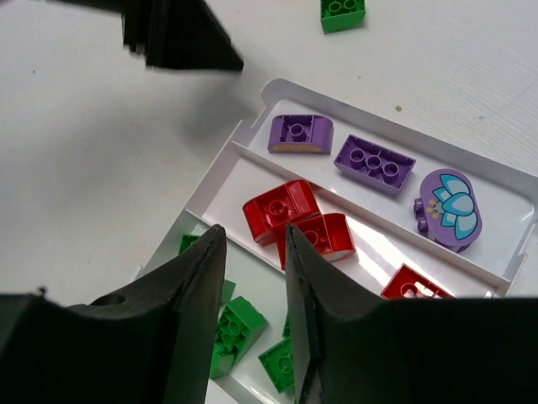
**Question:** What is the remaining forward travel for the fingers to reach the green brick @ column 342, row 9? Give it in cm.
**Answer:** 32.9

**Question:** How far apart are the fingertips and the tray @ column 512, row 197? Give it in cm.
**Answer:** 25.7

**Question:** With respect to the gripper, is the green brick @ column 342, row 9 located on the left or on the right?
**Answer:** right

